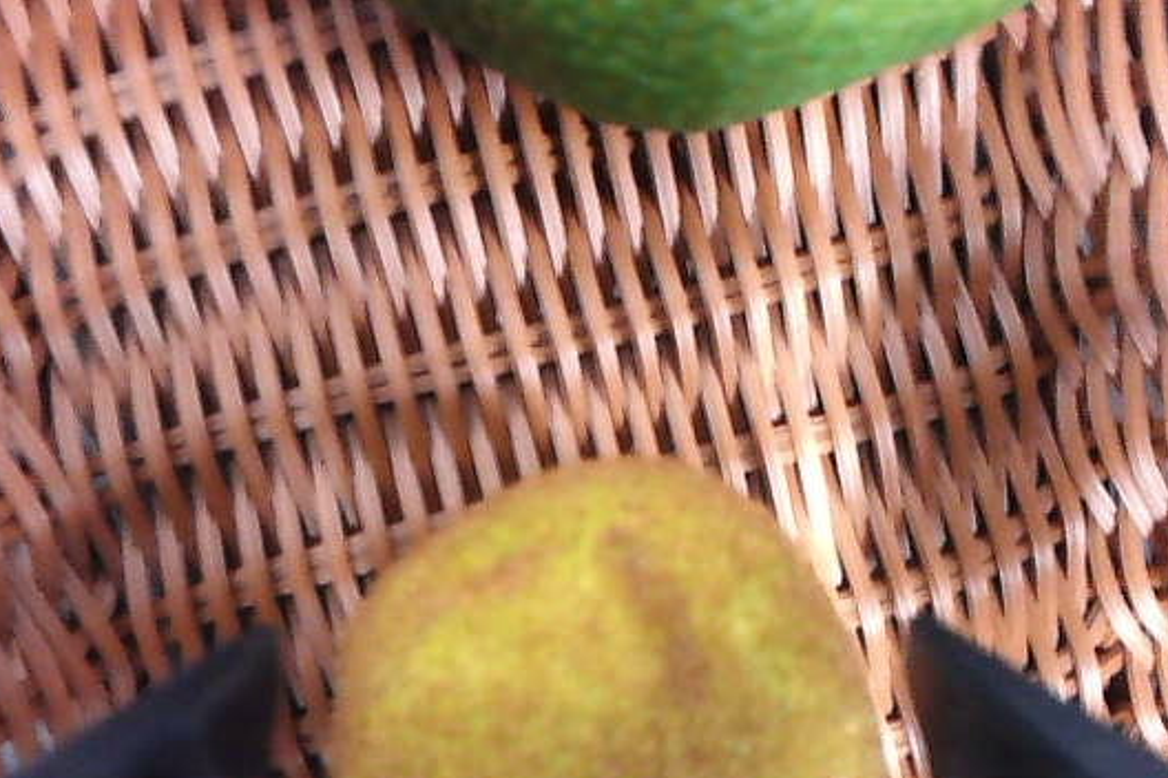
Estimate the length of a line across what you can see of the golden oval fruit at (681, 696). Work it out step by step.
True size ≈ 5.2 cm
Opposite edges: (337, 696), (868, 696)
Apparent size = 868 - 337 = 531 px
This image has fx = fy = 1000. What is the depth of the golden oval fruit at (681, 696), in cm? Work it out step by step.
Depth = focal length * true size / apparent size = 1000 * 5.2 / 531 = 9.8 cm
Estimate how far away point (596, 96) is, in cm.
10.2
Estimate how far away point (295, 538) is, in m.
0.135
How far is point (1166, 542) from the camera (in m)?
0.131
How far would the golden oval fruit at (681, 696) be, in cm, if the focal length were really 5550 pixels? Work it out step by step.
Depth = focal length * true size / apparent size = 5550 * 5.2 / 531 = 54.4 cm
